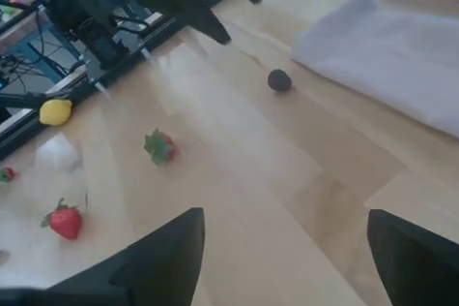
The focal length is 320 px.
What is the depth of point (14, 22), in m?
1.56
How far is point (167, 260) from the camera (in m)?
0.07
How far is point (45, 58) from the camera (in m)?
1.71
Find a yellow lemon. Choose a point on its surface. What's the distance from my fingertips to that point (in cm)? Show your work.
Where the fingertips would meet: pixel (291, 228), depth ≈ 10.9 cm
Yellow lemon: pixel (55, 111), depth ≈ 56.4 cm
Forward = object depth - fingertip depth = 56.4 - 10.9 = 45.5 cm
Right of the fingertips ≈ -38.3 cm
Down from the fingertips ≈ -13.2 cm
Straight-line distance = √(forward² + right² + down²) = √(45.5² + (-38.3)² + (-13.2)²) = 60.9 cm
